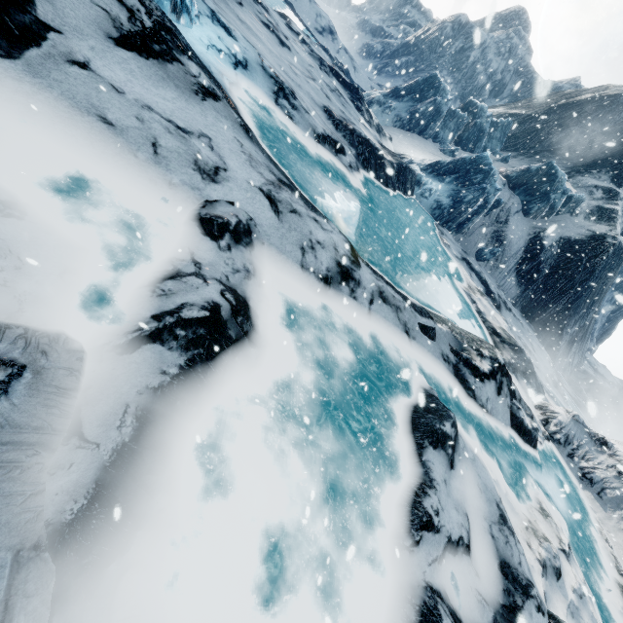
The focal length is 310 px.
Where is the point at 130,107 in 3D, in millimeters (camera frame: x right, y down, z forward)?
(-2647, -2990, 4566)

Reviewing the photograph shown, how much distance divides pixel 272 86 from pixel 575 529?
1766 centimetres

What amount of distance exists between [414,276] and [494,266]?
785 inches

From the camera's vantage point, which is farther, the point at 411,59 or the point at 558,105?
the point at 411,59

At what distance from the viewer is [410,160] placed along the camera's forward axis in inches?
1071

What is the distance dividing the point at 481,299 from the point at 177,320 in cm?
1898

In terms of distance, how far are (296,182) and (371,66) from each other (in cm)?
7965

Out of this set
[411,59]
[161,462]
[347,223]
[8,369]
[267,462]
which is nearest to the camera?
[8,369]

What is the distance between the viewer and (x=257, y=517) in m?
3.19

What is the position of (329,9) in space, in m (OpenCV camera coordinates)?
(4.49, -75.44, 77.75)

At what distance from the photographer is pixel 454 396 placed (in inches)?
324

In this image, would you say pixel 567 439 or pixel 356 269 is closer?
pixel 356 269

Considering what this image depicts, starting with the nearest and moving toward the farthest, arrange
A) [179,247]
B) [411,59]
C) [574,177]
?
[179,247] < [574,177] < [411,59]

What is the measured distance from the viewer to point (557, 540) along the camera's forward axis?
707cm

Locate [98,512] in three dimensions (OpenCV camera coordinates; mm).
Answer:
(-1490, 1408, 2182)

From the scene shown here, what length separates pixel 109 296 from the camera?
3.29 m

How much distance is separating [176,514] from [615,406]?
46.2 m

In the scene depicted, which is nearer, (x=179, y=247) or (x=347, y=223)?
(x=179, y=247)

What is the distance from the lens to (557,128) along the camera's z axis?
40.3 metres

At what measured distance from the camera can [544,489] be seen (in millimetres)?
9578

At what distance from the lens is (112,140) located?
4238 millimetres

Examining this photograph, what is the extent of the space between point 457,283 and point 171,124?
15.9 m

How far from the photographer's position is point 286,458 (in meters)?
3.77
